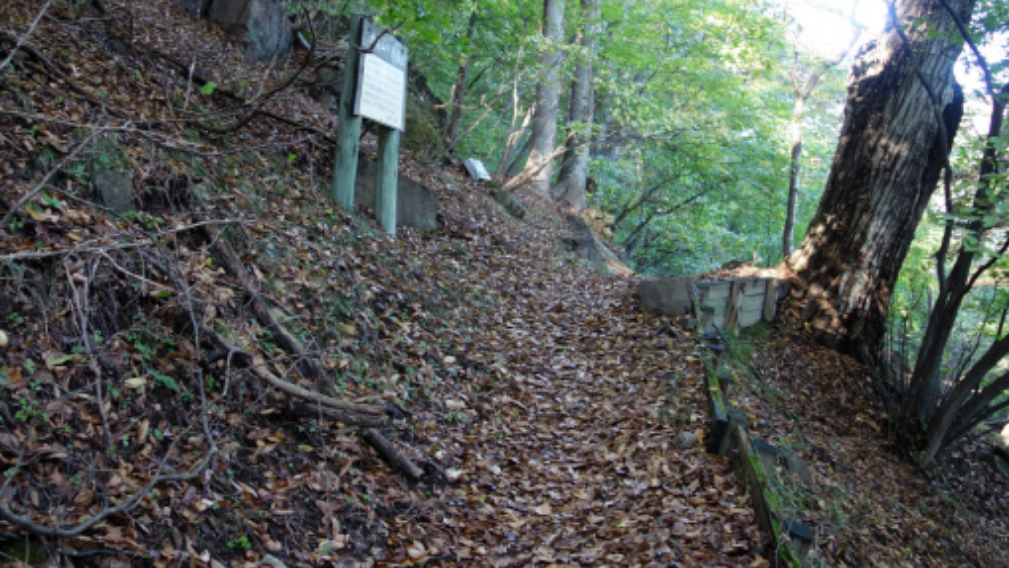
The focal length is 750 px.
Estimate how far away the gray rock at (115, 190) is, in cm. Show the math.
Edge pixels: (115, 169), (115, 211)
Actual span ~ 26.2 cm
Span in the image = 211 - 169 = 42 px
Distance = focal length * actual span / span in the image = 750 * 26.2 / 42 = 467.9 cm
